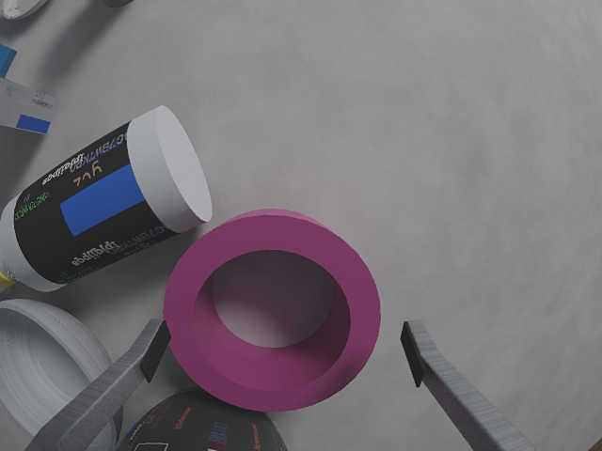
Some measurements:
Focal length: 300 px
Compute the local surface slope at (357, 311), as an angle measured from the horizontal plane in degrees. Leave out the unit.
0
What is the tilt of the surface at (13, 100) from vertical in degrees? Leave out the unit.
0
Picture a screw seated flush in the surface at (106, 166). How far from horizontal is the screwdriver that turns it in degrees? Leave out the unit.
75
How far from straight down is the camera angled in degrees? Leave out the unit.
8
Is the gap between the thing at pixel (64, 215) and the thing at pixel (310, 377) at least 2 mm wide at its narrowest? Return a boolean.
true
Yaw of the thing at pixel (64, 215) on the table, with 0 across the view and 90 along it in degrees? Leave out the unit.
21
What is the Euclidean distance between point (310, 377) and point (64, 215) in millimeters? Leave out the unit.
145
